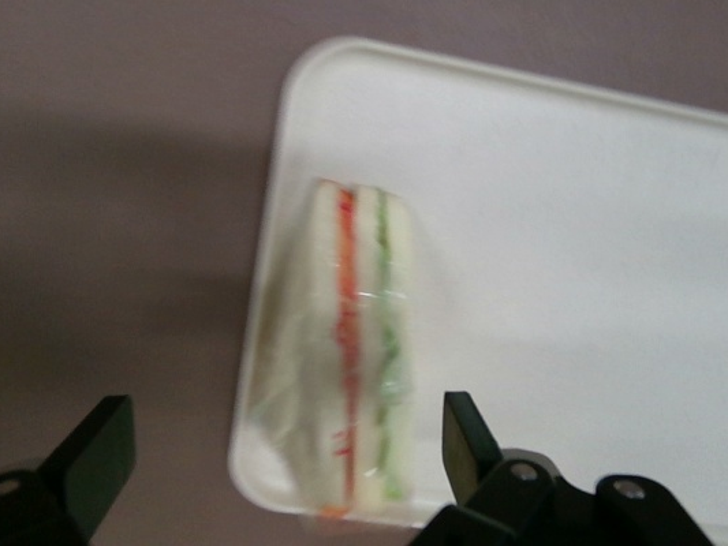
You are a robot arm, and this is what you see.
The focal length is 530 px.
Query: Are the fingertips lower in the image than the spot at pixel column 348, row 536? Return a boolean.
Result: False
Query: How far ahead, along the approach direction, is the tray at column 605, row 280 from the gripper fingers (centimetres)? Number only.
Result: 13.6
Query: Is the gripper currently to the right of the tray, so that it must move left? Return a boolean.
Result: False
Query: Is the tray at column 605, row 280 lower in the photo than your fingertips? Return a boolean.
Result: False
